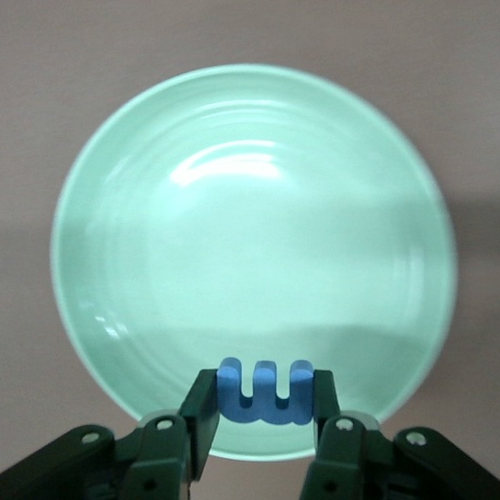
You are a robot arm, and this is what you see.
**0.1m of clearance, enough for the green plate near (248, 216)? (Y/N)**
N

